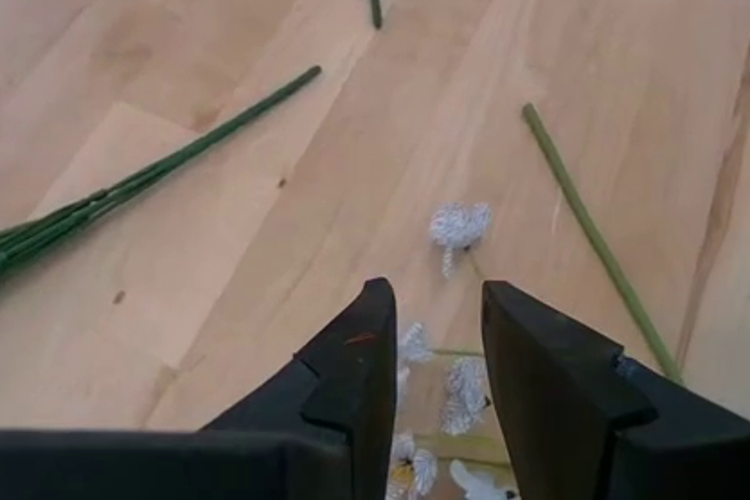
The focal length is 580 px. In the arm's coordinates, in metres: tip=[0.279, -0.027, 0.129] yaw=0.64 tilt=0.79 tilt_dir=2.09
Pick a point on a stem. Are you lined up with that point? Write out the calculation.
Stem: at (662, 355)
Going straight down, the gripper lands at: (368, 405)
Gap right in the image ≈ 0.127 m
Gap up in the image ≈ 0.021 m
Image right, in the arm's axes = (cos(yaw), sin(yaw)) = (cos(0.64), sin(0.64)) = (0.802, 0.597)
Image up, in the arm's axes = (-sin(yaw), cos(yaw)) = (-0.597, 0.802)
Move = gap right × image right + gap up × image up = 0.127 × (0.802, 0.597) + 0.021 × (-0.597, 0.802) = (0.089, 0.093) m
New position = tip + move = (0.279, -0.027) + (0.089, 0.093) = (0.368, 0.066) m
Length of the move = √(0.089² + 0.093²) = 0.129 m
Lined up (within 0.02 m)? 0.129 ≥ 0.02, so no
